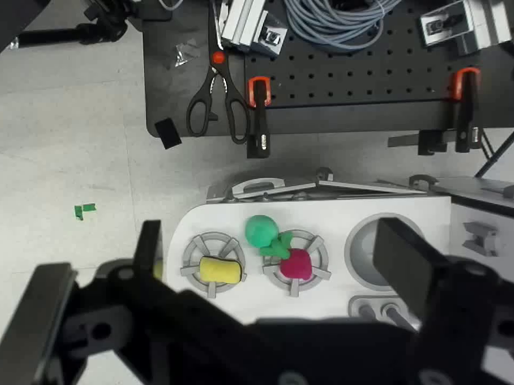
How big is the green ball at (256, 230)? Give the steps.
Real span ≈ 6.6 cm
Opposite edges: (245, 232), (278, 229)
Span in the image = √((278 - 245)² + (232 - 229)²) = 33 px
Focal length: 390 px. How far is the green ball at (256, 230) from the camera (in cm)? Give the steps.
Distance = focal length × real span / span in the image = 390 × 6.6 / 33 = 78.0 cm
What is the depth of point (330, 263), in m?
0.840
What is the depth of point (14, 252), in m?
1.386
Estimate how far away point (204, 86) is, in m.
0.577
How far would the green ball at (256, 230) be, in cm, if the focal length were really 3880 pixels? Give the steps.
Distance = focal length × real span / span in the image = 3880 × 6.6 / 33 = 776.0 cm
